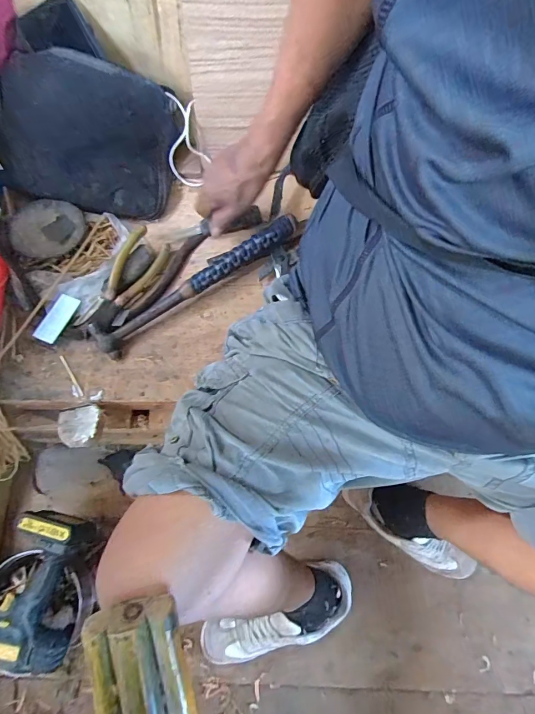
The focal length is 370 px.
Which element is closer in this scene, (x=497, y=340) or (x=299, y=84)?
(x=497, y=340)

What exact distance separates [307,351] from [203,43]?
412mm

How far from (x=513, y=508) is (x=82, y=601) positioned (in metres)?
0.665

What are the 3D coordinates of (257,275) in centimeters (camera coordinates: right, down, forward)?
(-1.5, -11.6, 53.5)

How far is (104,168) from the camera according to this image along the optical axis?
1.700ft

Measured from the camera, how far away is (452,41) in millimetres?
136

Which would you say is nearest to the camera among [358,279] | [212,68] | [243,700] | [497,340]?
[497,340]

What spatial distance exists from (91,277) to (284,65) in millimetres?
344

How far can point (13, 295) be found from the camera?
492mm

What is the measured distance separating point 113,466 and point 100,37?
2.117 ft

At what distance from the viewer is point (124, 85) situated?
1.558ft

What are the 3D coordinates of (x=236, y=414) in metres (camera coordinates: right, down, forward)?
(-0.029, 0.055, 0.357)

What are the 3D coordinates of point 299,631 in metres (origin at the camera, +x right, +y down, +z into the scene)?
(0.048, 0.410, 0.559)

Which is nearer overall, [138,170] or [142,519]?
[142,519]

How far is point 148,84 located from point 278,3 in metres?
0.185

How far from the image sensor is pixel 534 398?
213mm

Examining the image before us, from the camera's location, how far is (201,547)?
333mm

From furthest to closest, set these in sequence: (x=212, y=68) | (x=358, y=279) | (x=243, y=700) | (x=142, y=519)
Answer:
(x=243, y=700)
(x=212, y=68)
(x=142, y=519)
(x=358, y=279)

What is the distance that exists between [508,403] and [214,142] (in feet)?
1.733

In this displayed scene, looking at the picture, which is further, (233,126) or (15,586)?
(15,586)

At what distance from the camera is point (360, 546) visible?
693mm

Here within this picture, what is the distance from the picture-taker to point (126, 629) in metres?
0.288

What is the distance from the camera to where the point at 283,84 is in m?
0.358
